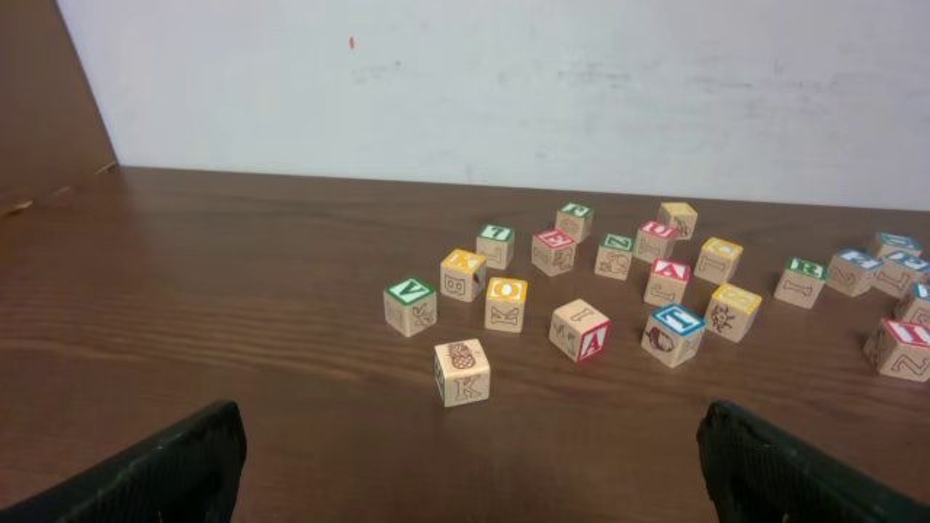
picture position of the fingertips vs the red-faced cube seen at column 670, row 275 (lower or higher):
Lower.
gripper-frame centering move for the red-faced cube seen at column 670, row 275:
16.8 cm right, 11.0 cm down.
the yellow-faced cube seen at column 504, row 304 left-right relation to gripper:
Right.
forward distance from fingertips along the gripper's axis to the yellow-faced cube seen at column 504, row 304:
23.8 cm.
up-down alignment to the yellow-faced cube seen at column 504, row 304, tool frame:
11.4 cm down.
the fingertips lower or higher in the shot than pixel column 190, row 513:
Higher.
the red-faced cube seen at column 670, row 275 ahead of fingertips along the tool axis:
27.7 cm.
